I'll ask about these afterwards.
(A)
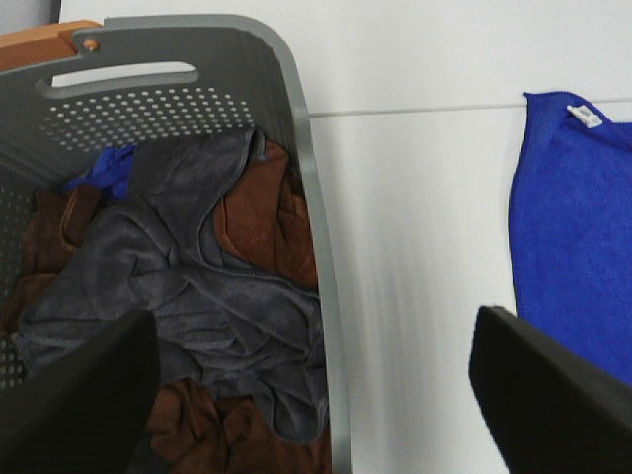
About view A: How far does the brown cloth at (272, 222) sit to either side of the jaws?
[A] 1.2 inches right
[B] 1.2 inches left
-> [B] 1.2 inches left
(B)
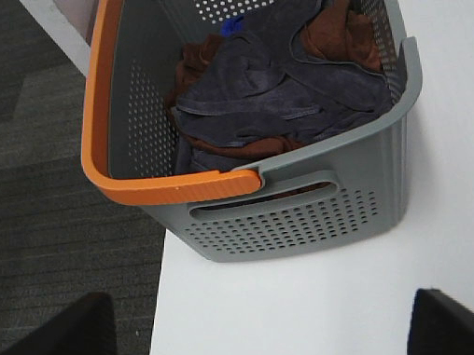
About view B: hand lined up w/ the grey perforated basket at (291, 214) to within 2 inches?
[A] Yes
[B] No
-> [B] No
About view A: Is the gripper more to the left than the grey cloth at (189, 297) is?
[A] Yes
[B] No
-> [B] No
